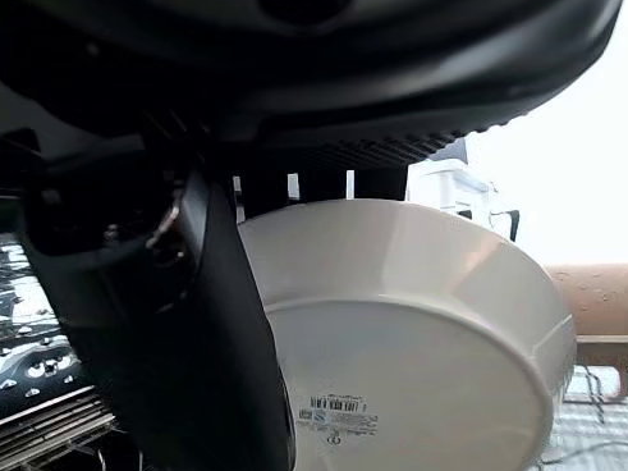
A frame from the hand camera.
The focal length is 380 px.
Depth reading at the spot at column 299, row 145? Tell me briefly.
It's 6.7 centimeters away.
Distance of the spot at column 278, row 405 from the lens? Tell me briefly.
It's about 8.5 centimeters away.
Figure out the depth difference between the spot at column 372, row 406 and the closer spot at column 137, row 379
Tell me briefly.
Close to 4.6 centimeters.
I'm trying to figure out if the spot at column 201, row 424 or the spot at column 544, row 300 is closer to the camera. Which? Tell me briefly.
The spot at column 201, row 424 is nearer the lens.
